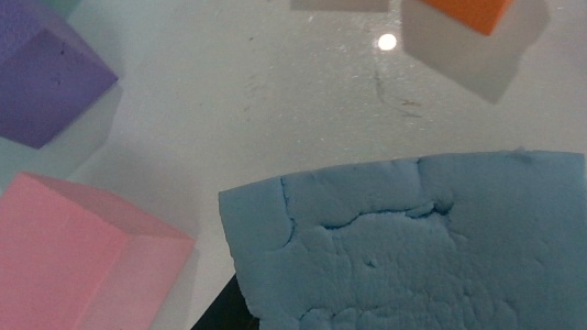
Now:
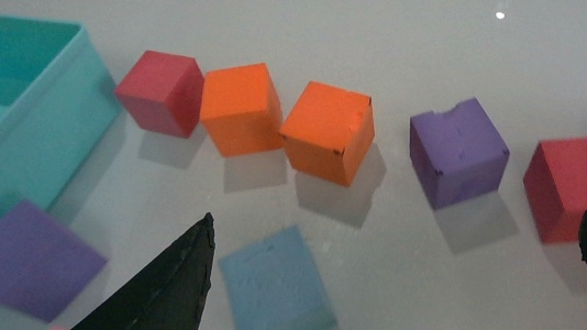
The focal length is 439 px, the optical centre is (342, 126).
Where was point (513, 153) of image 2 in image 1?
out of view
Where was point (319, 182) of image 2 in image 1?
[440, 18]
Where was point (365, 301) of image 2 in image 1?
hidden
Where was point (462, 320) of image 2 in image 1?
out of view
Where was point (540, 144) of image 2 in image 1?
out of view
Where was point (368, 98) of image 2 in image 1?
out of view
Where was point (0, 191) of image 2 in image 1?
out of view
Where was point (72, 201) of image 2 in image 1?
out of view
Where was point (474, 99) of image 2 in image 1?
out of view
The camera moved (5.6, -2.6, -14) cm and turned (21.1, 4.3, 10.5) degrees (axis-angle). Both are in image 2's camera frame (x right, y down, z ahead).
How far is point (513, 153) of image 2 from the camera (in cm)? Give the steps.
Match in image 1: out of view, so can't triangulate
Depth by eye ≈ 40.4 cm
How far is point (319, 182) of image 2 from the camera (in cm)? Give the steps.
Match in image 1: (440, 18)
Lens distortion: small
Corrected for the turn = (440, 18) rotated by (-21.1, -4.3, -10.5) degrees = (398, 169)
Shift in x = 398 − 319 = 79 px
Pixels from centre = 398 − 342 = 56 px
Depth = (focal length × move right − pixels from centre × move ahead) / shift = (439 × 5.6 − 56 × (-14)) / 79 = (2458.4 − (-784)) / 79 = 3242.4 / 79 = 41.0 cm
